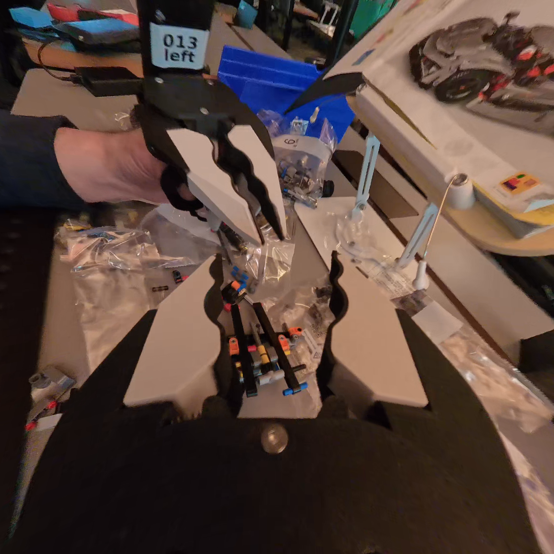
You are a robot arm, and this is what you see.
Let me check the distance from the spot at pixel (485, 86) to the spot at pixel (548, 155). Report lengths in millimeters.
92

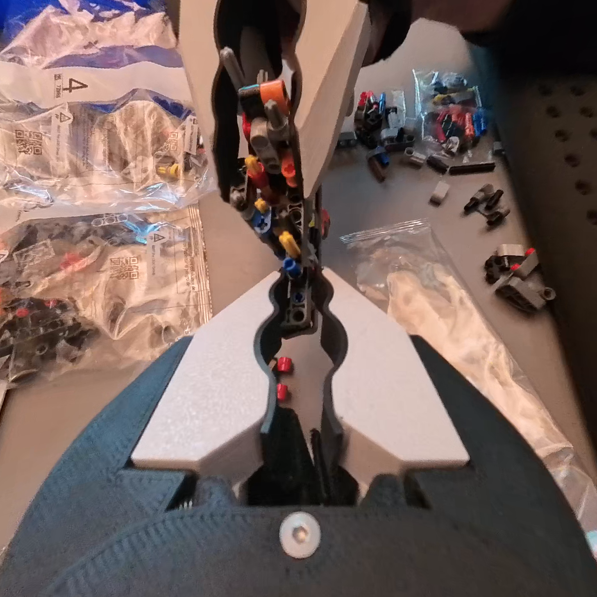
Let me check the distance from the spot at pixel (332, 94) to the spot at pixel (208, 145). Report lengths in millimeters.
54

